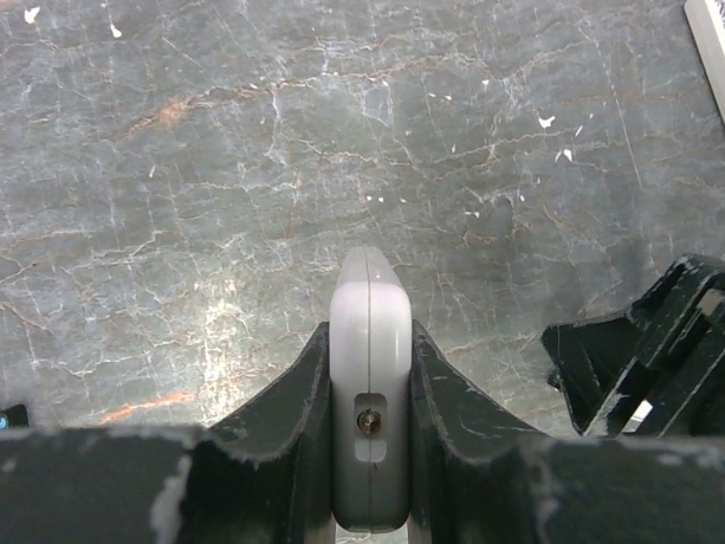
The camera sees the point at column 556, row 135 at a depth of 0.32 metres.
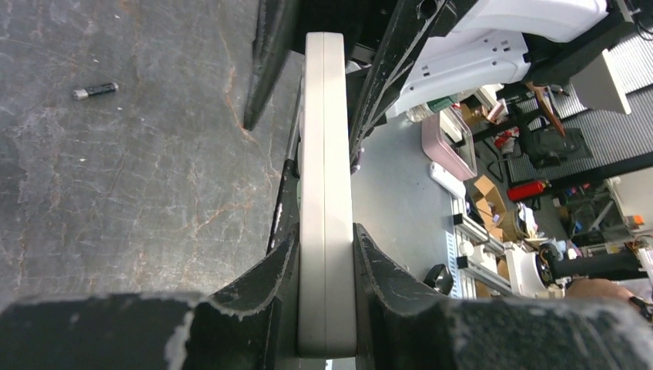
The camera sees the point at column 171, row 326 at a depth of 0.03 metres.
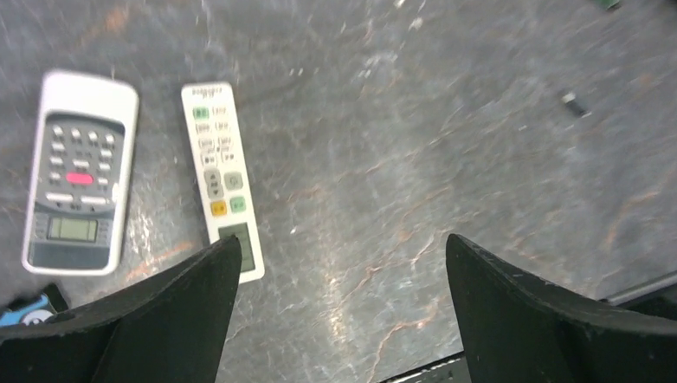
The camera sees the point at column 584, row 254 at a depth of 0.44 metres.
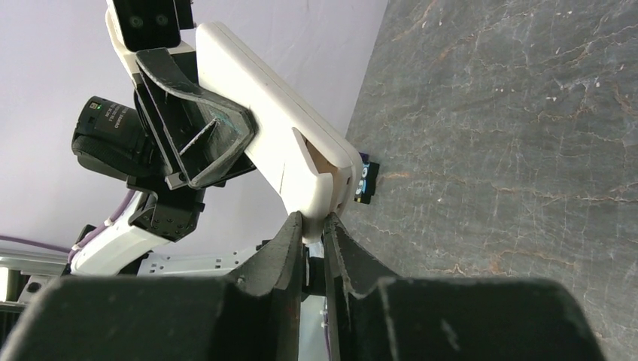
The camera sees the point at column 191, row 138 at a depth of 0.22 metres.
